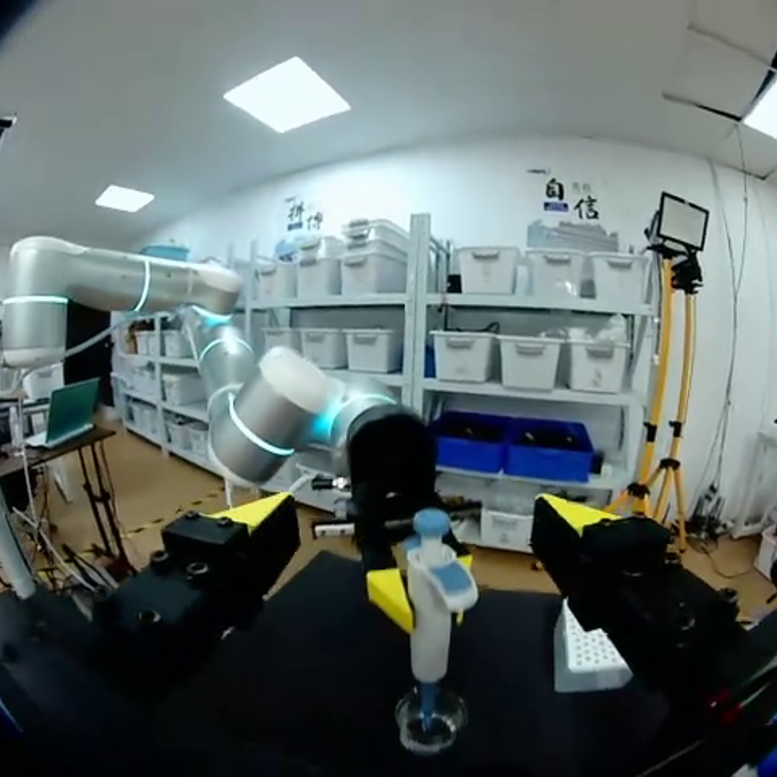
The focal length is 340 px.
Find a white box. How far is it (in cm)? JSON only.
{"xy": [463, 352], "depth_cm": 155.0}
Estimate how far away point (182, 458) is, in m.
2.60
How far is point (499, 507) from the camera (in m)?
1.72
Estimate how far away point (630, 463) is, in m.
1.55
